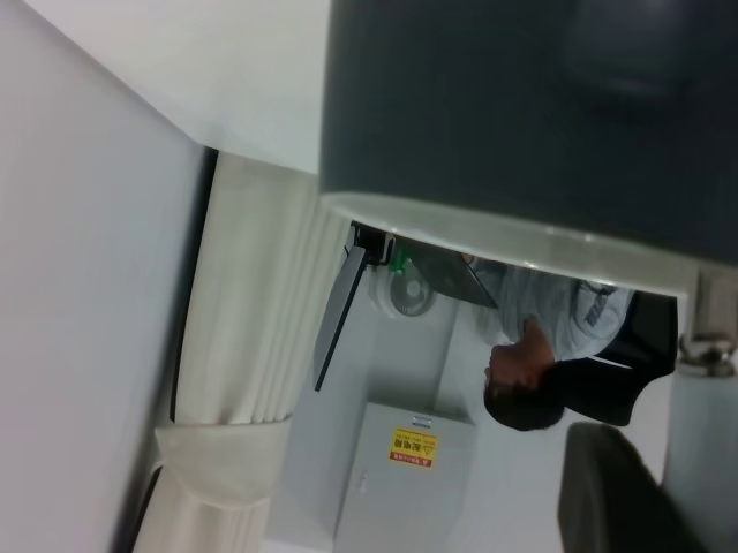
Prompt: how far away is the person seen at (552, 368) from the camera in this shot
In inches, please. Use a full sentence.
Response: From the lens, the person seen at (552, 368) is about 84.7 inches away.

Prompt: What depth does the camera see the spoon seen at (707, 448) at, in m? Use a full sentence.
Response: From where the picture was taken, the spoon seen at (707, 448) is about 0.113 meters away.

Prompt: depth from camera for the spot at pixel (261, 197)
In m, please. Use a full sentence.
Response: The spot at pixel (261, 197) appears at a camera distance of 0.803 meters.

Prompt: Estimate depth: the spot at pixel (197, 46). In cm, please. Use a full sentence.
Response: The depth of the spot at pixel (197, 46) is 35.9 centimeters.

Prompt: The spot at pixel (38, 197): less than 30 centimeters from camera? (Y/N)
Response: N

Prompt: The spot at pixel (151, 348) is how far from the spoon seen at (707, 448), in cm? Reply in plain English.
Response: Straight-line distance, the spoon seen at (707, 448) to the spot at pixel (151, 348): 74.0 centimeters.

